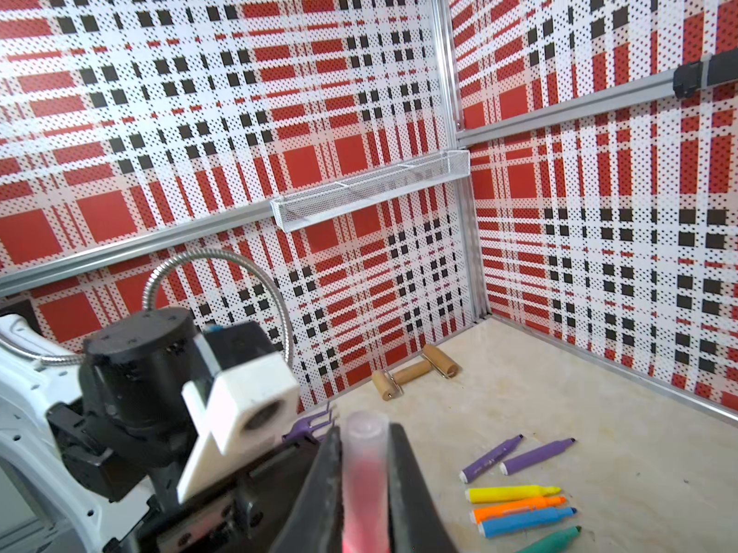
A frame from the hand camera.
Could you check if the pale translucent cap near (363,450) is closer to the camera than 200 millimetres? Write 1 for yes and 0 for no.
Answer:
1
In this image, is the spot at pixel (589,124) over 400 millimetres away from the camera? Write 1 for yes and 0 for no.
Answer:
1
Estimate the camera's range to the spot at pixel (545,509). Use millimetres.
Answer:
400 millimetres.
